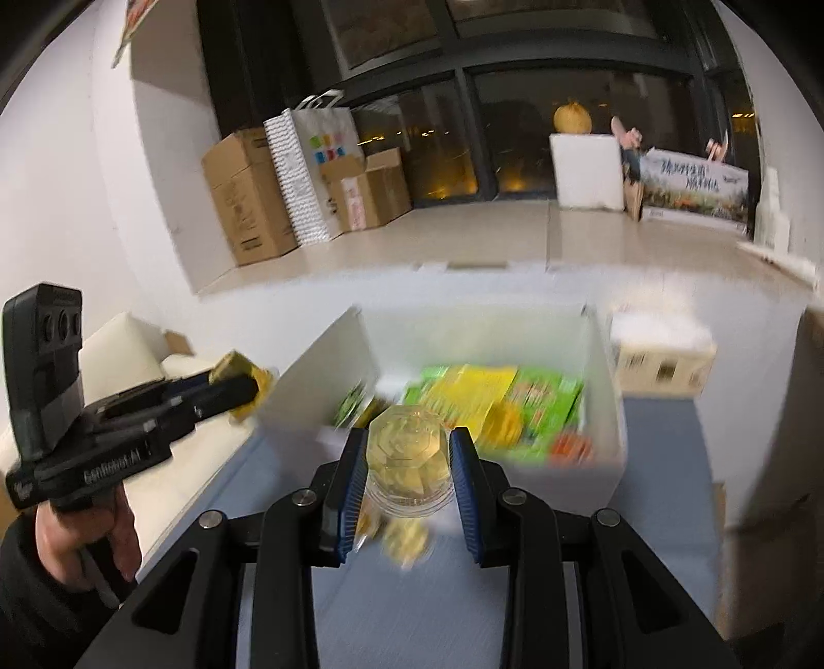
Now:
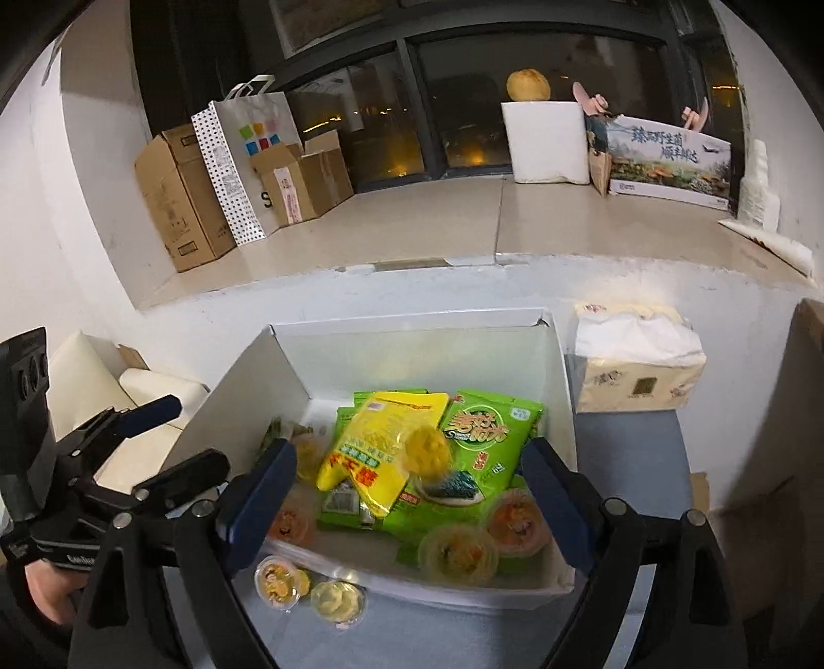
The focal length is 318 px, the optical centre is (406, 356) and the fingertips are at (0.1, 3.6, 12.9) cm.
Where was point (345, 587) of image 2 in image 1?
[412, 528]
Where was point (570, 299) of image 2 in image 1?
[607, 302]
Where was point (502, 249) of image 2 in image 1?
[553, 258]
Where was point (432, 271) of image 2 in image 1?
[495, 273]
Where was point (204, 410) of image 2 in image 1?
[290, 374]
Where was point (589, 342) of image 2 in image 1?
[621, 332]
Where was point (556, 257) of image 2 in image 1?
[596, 267]
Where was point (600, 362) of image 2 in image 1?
[629, 347]
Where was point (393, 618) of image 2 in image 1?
[455, 560]
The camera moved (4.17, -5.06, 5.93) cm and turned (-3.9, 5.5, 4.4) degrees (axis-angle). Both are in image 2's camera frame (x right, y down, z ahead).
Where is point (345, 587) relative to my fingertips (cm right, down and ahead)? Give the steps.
Match in image 1: (412, 528)
Lens distortion: too large to triangulate
Depth ≈ 18.7 cm
Right of the camera ≈ -4.5 cm
Down from the camera ≈ 17.2 cm
From the fingertips = (right, down, depth) − fingertips = (-4.5, 17.2, 18.7) − (0.1, 3.6, 12.9) = (-4.6, 13.6, 5.8) cm
If I closed now, would that point be between the fingertips? no
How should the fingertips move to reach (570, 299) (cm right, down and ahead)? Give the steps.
Match in image 1: (607, 302)
Lens distortion: too large to triangulate
Depth ≈ 30.5 cm
Right of the camera ≈ 17.7 cm
Down from the camera ≈ -6.1 cm
From the fingertips = (right, down, depth) − fingertips = (17.7, -6.1, 30.5) − (0.1, 3.6, 12.9) = (17.6, -9.7, 17.6) cm
If I closed now, would that point be between the fingertips? no
